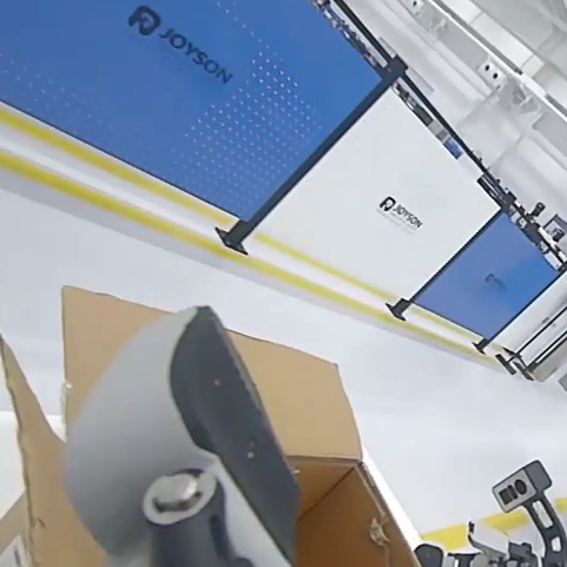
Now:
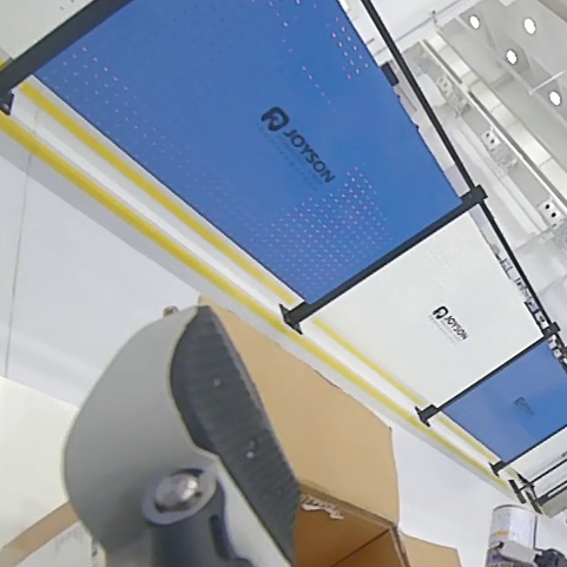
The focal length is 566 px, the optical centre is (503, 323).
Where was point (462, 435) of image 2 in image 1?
[439, 321]
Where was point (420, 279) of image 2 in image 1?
[358, 172]
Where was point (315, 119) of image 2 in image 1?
[194, 14]
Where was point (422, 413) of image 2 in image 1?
[394, 308]
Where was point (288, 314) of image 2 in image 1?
[226, 236]
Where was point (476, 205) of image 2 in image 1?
[399, 81]
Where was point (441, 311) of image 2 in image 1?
[388, 202]
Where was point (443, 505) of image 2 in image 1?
[433, 392]
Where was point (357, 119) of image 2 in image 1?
[242, 4]
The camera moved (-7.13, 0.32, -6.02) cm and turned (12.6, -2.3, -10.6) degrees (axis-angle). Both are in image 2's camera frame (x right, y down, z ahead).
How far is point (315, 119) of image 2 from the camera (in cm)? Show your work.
Match in image 1: (194, 14)
Lens distortion: too large to triangulate
Estimated depth ~ 219.6 cm
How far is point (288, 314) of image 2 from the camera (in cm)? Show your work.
Match in image 1: (226, 236)
Lens distortion: too large to triangulate
Estimated depth ~ 280.0 cm
